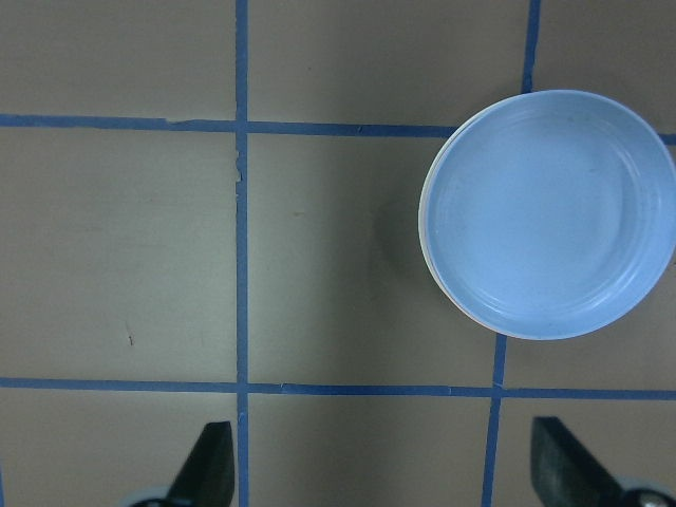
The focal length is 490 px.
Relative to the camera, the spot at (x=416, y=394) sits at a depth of 0.470 m.
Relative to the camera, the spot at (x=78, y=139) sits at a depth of 0.421 m.
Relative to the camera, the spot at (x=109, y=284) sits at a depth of 0.444 m.
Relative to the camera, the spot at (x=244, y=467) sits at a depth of 0.481 m.
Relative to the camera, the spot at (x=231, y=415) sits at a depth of 0.471 m.
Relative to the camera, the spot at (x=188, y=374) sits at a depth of 0.462 m.
